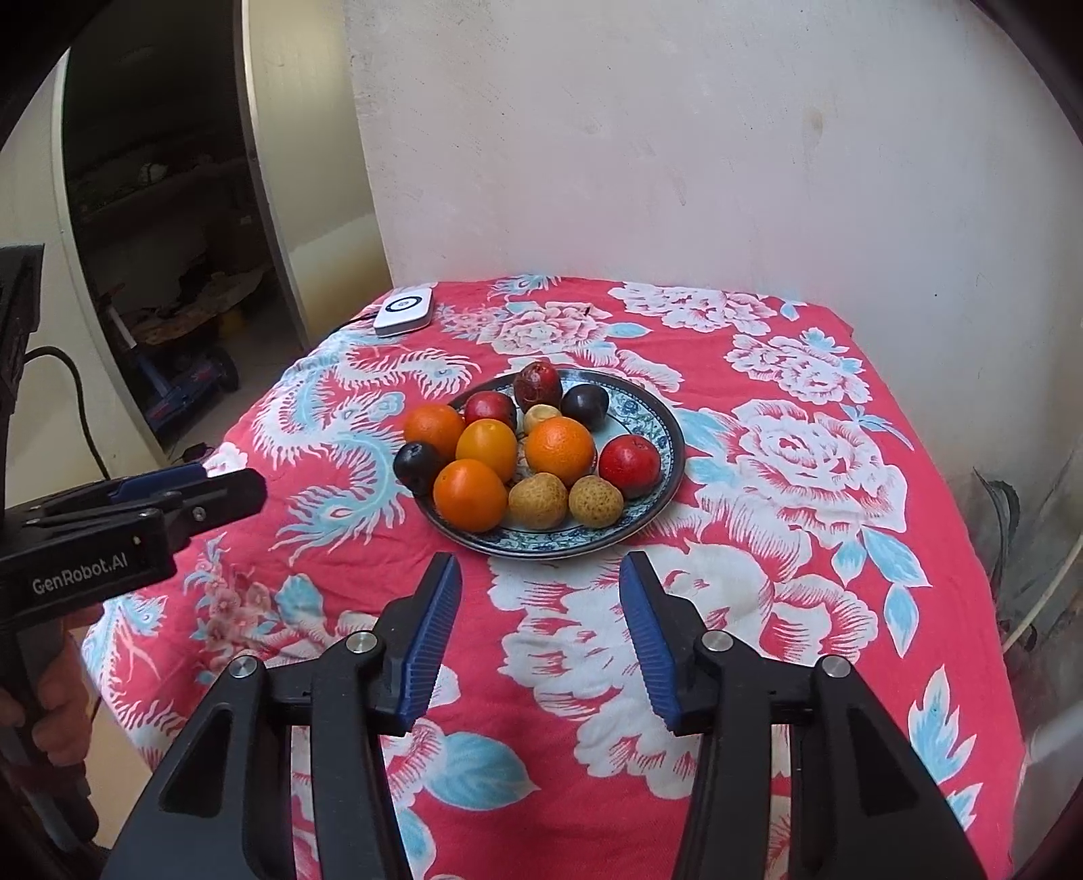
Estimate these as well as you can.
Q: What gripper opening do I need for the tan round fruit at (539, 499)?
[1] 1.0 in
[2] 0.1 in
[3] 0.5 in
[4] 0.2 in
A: [1]
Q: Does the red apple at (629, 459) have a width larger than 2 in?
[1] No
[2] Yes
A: [1]
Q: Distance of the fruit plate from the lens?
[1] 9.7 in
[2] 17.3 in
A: [1]
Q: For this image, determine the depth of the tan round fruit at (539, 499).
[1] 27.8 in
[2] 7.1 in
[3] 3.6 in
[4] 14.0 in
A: [2]
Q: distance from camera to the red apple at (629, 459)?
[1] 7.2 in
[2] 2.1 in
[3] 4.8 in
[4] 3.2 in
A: [1]
